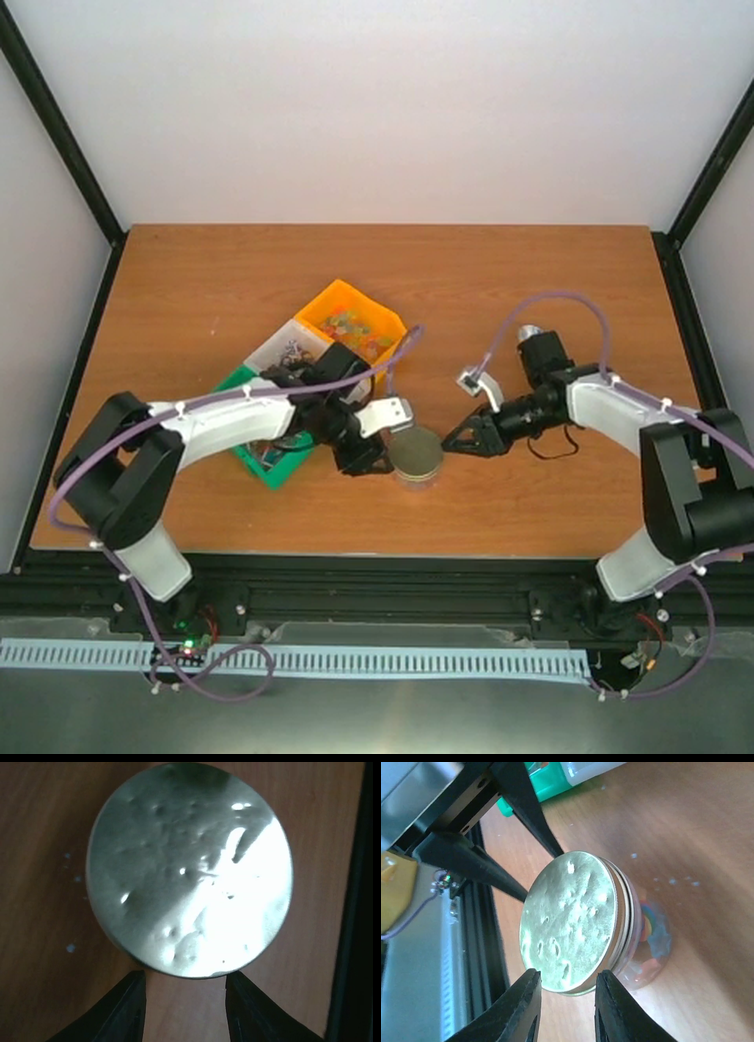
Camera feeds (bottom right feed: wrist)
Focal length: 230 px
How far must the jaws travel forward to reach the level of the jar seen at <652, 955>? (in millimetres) 44 millimetres
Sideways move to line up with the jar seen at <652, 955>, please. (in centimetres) right by 5.1 centimetres
